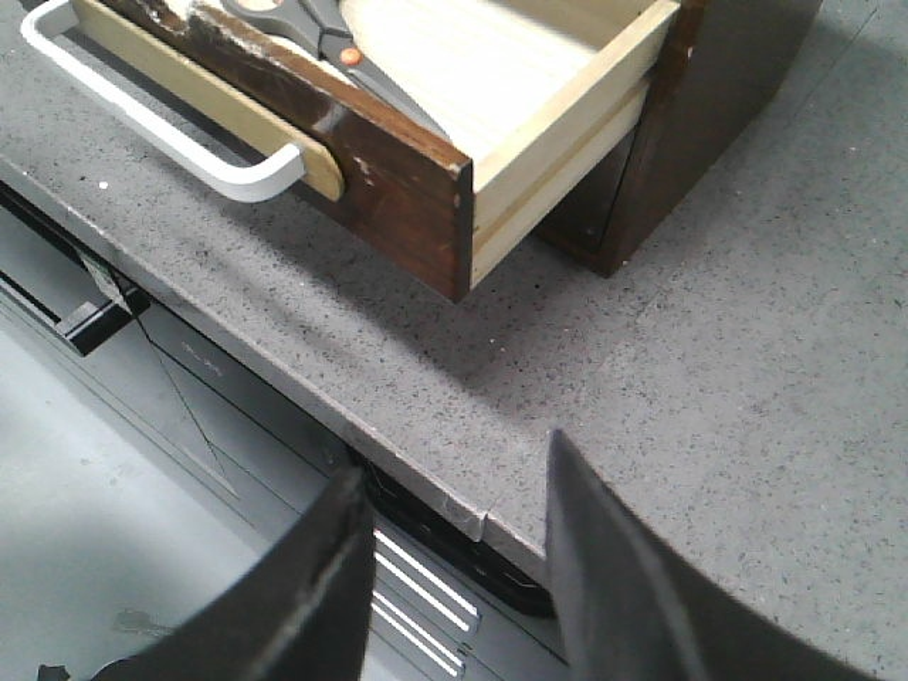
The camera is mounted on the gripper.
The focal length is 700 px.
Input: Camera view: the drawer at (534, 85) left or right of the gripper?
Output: right
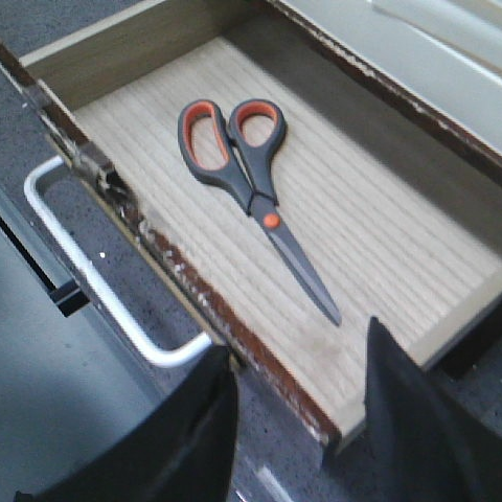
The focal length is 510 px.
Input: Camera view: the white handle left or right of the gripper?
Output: left
